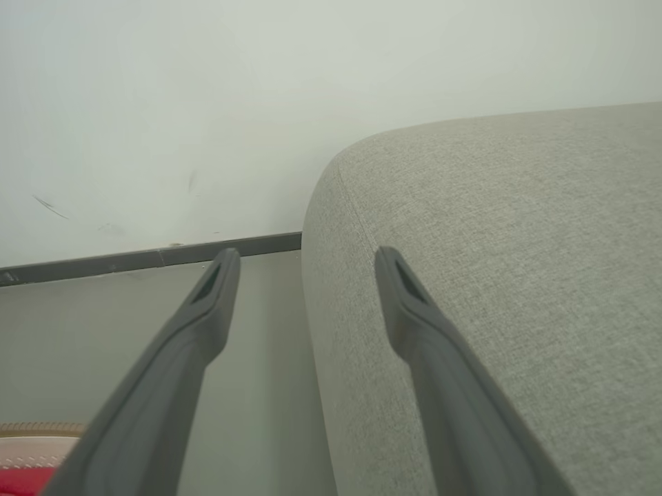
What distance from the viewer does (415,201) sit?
255 millimetres

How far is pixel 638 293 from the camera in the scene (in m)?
0.173

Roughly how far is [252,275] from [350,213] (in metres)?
0.466

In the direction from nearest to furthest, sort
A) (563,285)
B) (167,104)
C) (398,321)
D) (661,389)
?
(398,321) < (661,389) < (563,285) < (167,104)

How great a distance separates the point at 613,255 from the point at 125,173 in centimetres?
65.9

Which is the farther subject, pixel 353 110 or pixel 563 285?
pixel 353 110

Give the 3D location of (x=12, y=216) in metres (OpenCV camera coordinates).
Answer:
(-0.602, -0.063, 0.584)

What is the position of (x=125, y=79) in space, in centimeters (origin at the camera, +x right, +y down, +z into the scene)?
(-31.0, -25.7, 50.2)

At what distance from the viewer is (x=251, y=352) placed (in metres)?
0.569

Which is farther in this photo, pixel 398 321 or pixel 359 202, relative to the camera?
pixel 359 202

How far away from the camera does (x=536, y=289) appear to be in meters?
0.184

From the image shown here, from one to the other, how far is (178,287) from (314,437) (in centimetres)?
40.1

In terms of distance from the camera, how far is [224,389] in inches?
20.22

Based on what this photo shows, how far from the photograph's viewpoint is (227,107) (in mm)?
558

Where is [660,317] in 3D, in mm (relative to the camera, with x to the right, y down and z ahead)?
(147, 32, 163)

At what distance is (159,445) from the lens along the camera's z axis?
5.8cm

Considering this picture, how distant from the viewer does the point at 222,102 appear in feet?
1.812

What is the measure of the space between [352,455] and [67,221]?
682 mm

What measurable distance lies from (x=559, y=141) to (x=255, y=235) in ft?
1.815

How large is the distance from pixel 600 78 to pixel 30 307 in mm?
1146

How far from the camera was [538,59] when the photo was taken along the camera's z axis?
24.03 inches

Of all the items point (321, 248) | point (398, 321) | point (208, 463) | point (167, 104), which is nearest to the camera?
point (398, 321)
